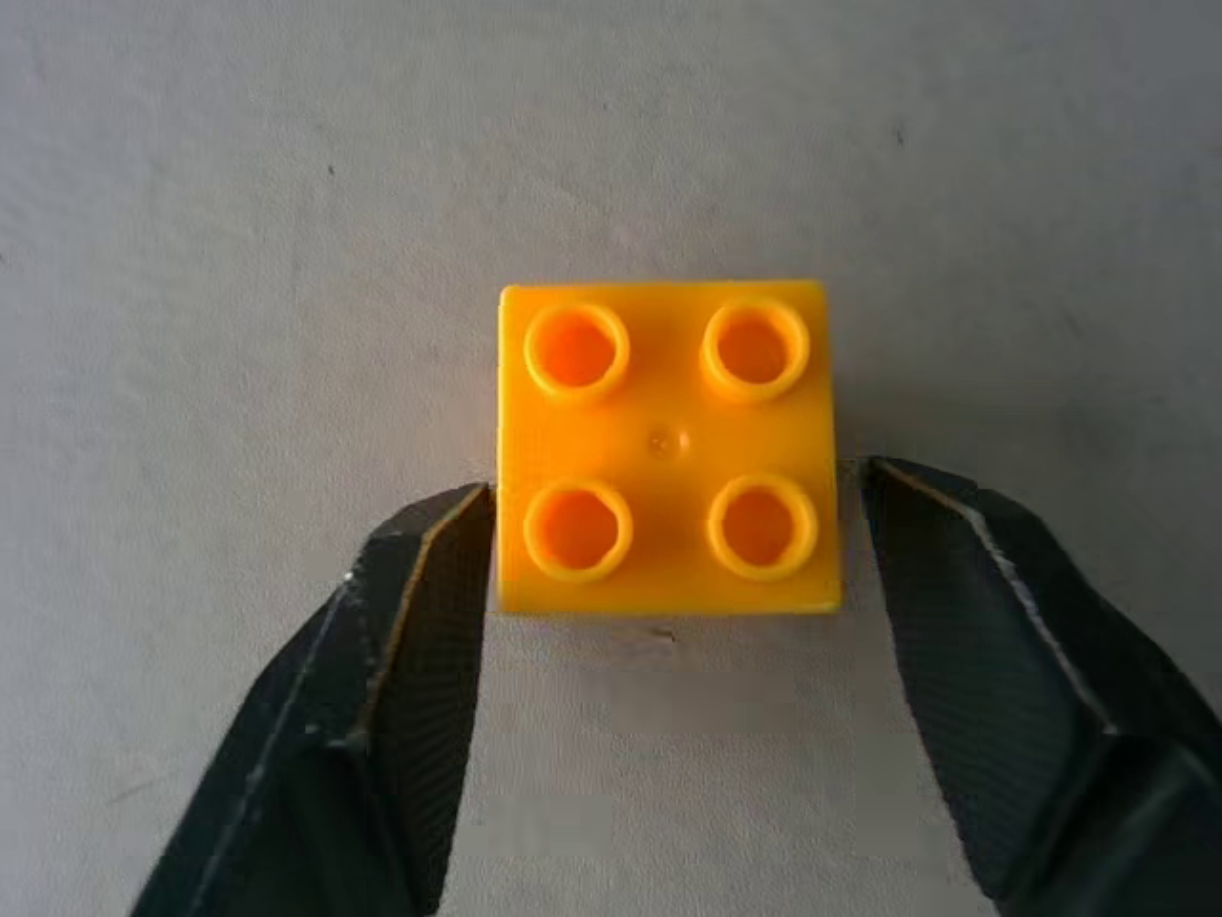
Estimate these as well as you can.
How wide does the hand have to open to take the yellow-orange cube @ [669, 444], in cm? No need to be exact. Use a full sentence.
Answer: The real width of the yellow-orange cube @ [669, 444] is roughly 3 cm.
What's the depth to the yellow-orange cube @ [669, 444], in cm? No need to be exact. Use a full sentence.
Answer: The z-distance from the camera to the yellow-orange cube @ [669, 444] is 8 cm.
